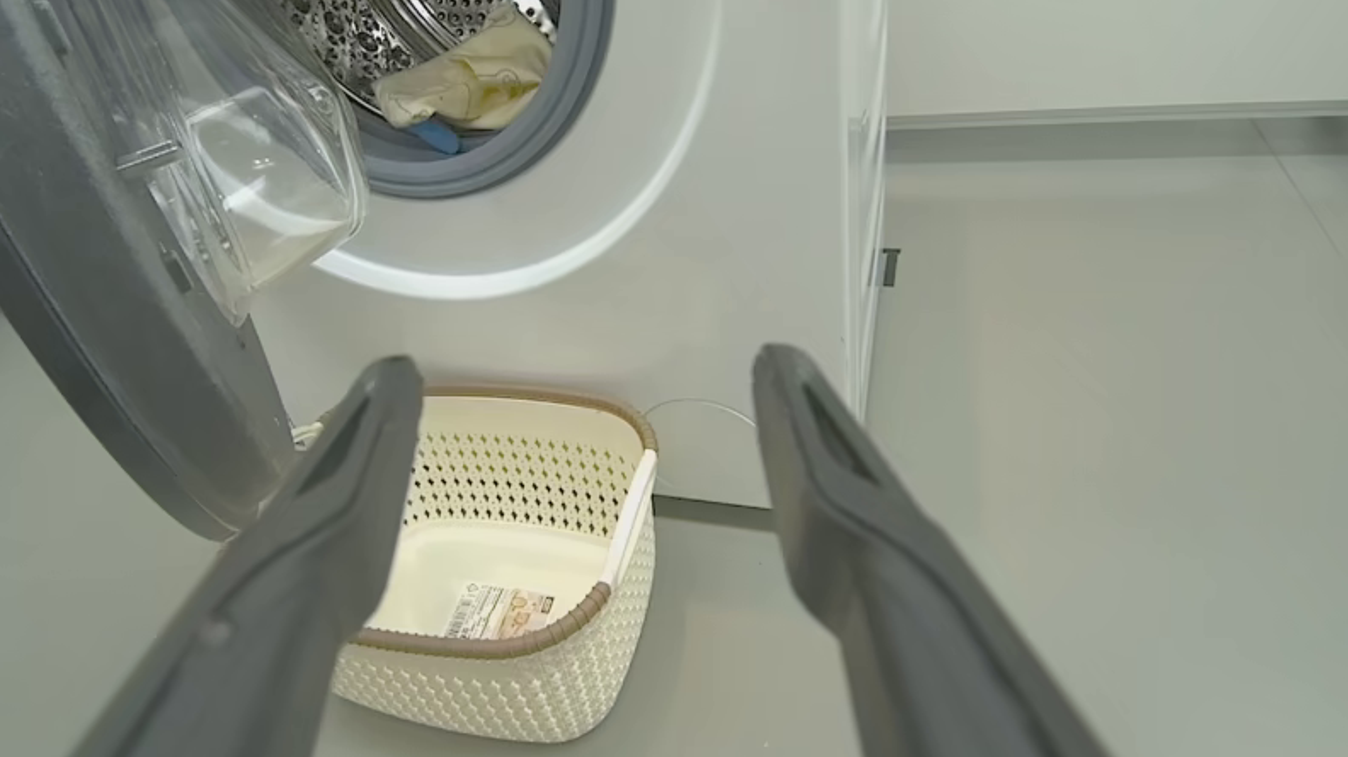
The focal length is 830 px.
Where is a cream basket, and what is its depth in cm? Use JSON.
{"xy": [525, 681], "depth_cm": 45.3}
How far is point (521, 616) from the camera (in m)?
0.603
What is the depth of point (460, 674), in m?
0.461
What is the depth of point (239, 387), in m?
0.304
